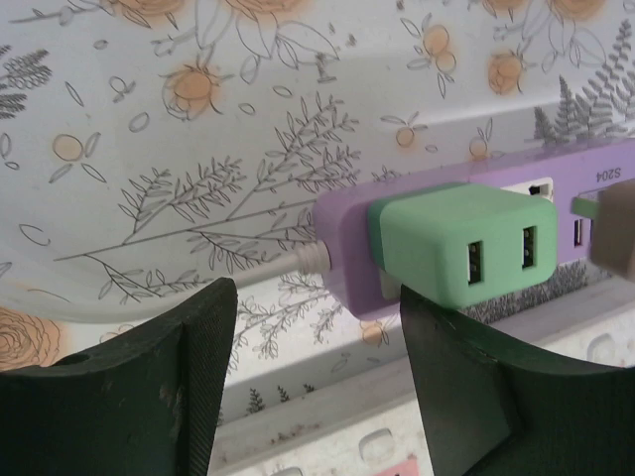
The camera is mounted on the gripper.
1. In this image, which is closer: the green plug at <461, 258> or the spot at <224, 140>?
Going with the green plug at <461, 258>.
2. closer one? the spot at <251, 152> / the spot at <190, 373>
The spot at <190, 373> is the nearer one.
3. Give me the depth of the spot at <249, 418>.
That's 0.174 meters.
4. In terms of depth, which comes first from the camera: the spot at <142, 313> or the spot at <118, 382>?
The spot at <118, 382>.
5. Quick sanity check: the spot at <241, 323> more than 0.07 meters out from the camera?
yes
